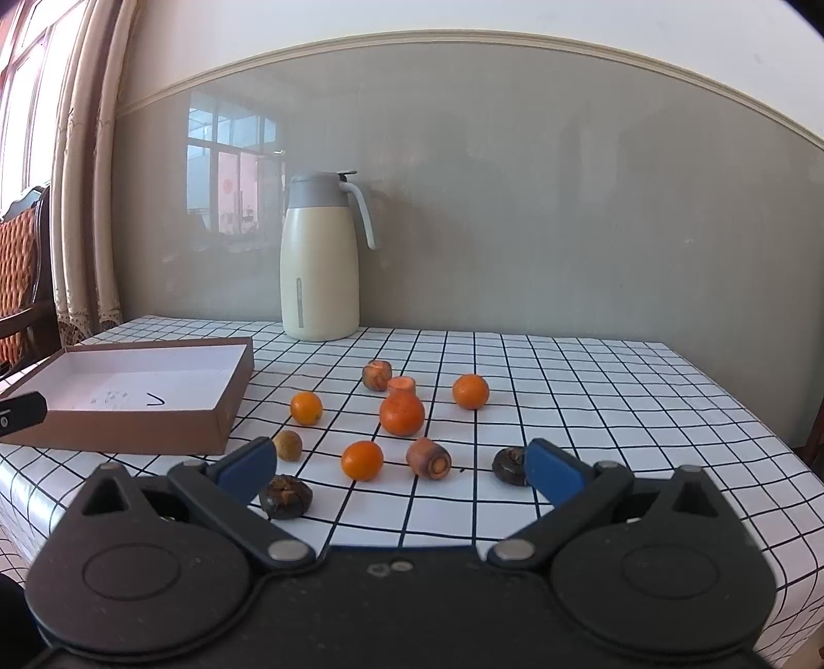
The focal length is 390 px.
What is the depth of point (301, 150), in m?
0.634
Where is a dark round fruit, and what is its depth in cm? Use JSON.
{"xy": [508, 465], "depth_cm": 28.2}
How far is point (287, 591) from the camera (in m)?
0.047
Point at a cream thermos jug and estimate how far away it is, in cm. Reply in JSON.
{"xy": [319, 249], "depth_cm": 57.0}
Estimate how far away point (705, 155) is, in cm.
50.0
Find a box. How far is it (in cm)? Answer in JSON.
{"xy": [155, 398], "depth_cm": 39.6}
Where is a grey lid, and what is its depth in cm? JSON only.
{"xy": [315, 189], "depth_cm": 54.7}
